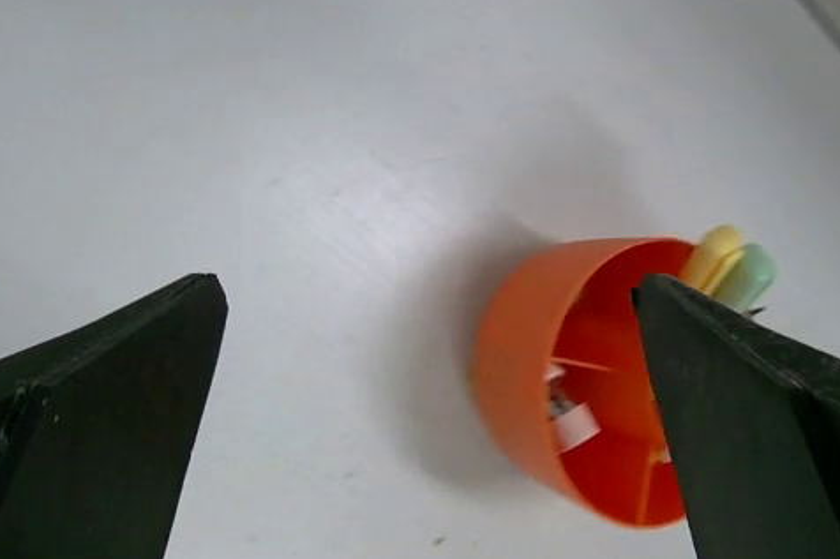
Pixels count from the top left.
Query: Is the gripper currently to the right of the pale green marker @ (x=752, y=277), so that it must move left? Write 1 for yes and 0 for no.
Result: 0
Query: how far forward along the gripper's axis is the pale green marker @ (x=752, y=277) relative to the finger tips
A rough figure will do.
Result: That'd be 0.11 metres.
